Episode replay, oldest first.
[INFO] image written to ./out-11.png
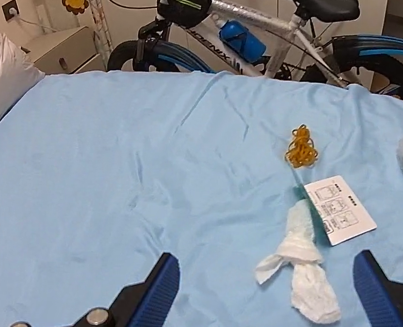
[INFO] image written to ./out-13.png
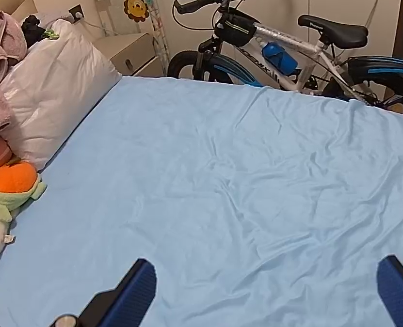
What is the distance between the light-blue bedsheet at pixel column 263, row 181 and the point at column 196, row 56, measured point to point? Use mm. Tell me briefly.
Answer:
Approximately 776 mm.
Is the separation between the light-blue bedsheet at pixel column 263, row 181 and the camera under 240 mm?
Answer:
No
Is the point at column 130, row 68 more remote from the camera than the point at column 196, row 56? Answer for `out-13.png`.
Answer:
Yes
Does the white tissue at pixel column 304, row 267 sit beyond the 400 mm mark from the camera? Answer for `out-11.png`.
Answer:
No
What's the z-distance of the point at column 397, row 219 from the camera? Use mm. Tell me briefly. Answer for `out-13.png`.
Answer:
Estimated at 458 mm.
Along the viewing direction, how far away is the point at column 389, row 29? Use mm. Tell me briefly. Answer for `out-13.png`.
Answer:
The depth is 989 mm.
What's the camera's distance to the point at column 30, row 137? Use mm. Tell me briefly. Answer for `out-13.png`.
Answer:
Roughly 758 mm from the viewpoint.
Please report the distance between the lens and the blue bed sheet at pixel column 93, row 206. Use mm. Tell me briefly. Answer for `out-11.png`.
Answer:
Around 386 mm.
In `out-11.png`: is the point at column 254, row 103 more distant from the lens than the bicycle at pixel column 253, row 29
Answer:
No
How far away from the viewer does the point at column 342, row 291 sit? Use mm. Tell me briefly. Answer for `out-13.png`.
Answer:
It's roughly 398 mm from the lens.
